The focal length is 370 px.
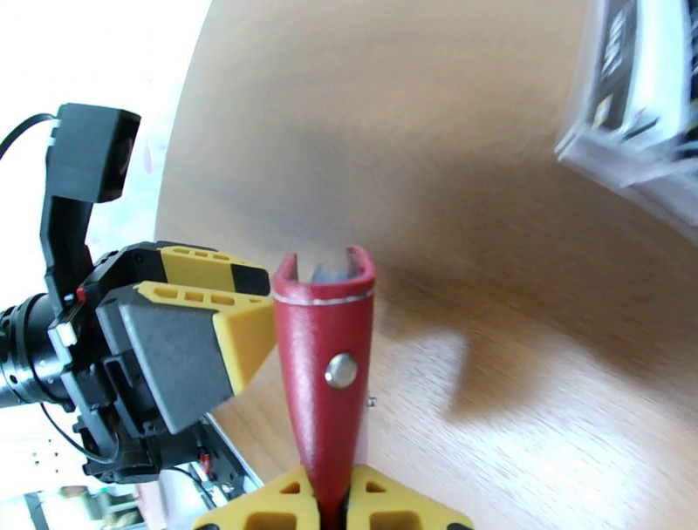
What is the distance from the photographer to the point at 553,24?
0.375ft

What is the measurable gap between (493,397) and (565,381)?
0.121ft

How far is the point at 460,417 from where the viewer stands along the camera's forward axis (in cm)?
16.7

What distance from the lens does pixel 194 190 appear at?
14.84 inches

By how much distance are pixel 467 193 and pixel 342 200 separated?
0.269 ft

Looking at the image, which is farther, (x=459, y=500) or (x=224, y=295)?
(x=459, y=500)

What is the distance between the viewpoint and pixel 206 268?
0.184 meters

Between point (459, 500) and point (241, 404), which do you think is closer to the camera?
point (459, 500)

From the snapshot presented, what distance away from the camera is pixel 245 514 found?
6.3 centimetres

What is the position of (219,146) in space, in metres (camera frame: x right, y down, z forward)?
(-0.126, -0.140, 0.335)

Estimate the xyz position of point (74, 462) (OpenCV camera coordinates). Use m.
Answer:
(-0.277, 0.180, 0.258)

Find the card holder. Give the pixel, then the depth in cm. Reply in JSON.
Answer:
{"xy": [330, 365], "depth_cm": 6.0}

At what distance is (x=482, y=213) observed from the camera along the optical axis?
15.7 centimetres

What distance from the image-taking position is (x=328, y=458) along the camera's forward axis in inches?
2.58

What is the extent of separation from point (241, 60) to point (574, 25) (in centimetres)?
31.2

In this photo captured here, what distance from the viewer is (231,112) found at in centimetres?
31.8

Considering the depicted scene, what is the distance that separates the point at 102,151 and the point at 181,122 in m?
0.373

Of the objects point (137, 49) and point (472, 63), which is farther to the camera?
point (137, 49)
